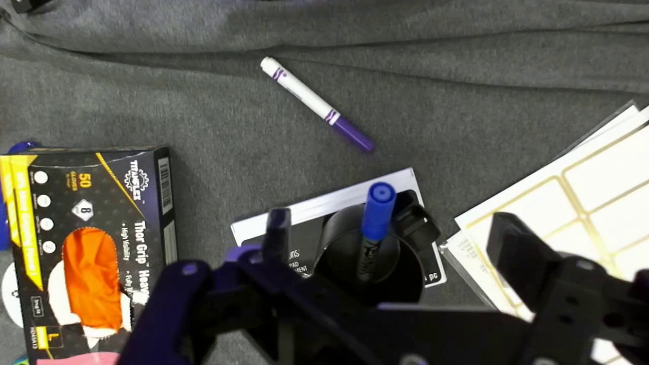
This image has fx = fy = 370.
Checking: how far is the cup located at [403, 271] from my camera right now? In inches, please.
12.4 in
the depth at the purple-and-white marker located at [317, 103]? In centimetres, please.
36.1 cm
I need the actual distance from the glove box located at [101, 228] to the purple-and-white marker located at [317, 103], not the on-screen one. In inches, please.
9.1 in
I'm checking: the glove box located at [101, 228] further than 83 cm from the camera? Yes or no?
no
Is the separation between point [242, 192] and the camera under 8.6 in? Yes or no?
no
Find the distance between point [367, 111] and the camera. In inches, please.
14.5 in
